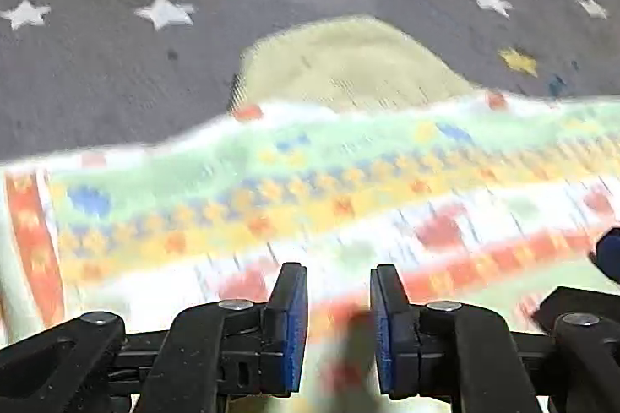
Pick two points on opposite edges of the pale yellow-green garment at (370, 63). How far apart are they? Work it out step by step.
Actual size ≈ 9.4 cm
Edges: (240, 63), (446, 63)
Apparent size = 446 - 240 = 206 px
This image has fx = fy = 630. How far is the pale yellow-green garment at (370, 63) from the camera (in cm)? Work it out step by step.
Depth = focal length × actual size / apparent size = 630 × 9.4 / 206 = 28.7 cm
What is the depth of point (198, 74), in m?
0.275
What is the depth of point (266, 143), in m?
0.216
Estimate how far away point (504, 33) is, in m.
0.355
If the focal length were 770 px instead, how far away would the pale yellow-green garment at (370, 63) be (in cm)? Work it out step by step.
Depth = focal length × actual size / apparent size = 770 × 9.4 / 206 = 35.1 cm
